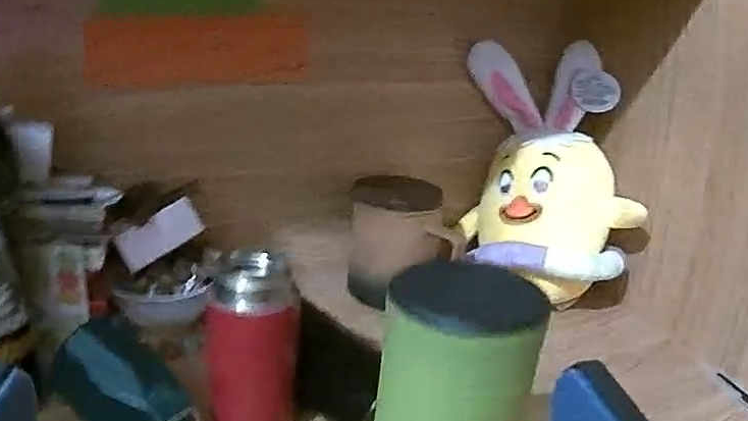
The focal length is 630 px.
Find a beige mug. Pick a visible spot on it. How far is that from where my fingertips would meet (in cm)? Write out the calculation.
Where the fingertips would meet: at (295, 357), depth ≈ 13.1 cm
Beige mug: at (399, 227), depth ≈ 57.3 cm
Ahead = object depth - fingertip depth = 57.3 - 13.1 = 44.2 cm
Right of the fingertips ≈ 9.5 cm
Down from the fingertips ≈ -0.4 cm
Total distance = √(ahead² + right² + down²) = √(44.2² + 9.5² + (-0.4)²) = 45.2 cm
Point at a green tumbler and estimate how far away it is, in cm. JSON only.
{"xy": [462, 324], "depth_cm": 21.3}
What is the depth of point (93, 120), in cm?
55.3
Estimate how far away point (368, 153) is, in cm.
64.5
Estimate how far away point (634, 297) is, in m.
0.59
